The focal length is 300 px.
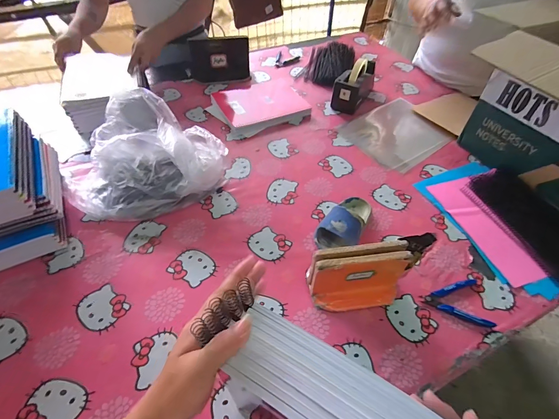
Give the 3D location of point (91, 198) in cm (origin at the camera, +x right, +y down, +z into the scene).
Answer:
(-41.0, -2.5, 66.0)

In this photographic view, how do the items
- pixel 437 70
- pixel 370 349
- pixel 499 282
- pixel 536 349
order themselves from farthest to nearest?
1. pixel 536 349
2. pixel 437 70
3. pixel 499 282
4. pixel 370 349

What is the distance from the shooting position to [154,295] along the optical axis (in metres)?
0.544

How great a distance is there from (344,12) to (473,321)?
80.65 inches

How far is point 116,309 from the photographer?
20.85 inches

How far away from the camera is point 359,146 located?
0.857 metres

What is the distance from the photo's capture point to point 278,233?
645 millimetres

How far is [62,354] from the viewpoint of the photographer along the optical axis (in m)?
0.482

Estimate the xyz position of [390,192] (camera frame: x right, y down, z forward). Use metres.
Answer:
(0.270, -0.041, 0.735)

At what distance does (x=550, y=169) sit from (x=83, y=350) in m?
0.993

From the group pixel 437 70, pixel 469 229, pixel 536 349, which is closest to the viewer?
pixel 469 229

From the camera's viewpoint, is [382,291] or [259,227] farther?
[259,227]

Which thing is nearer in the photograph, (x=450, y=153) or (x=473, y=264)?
(x=473, y=264)

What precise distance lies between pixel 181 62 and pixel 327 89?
0.546 metres

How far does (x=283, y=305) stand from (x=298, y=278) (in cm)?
6.2

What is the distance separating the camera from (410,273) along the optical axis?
23.56 inches

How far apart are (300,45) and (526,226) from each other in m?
1.087

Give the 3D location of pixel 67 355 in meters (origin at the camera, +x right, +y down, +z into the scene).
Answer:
(-0.337, 0.232, 0.481)

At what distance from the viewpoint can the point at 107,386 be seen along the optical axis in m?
0.455

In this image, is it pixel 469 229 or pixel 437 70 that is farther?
pixel 437 70

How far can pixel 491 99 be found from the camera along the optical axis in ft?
2.415

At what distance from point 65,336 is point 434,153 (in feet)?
3.082

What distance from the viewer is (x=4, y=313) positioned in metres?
0.522
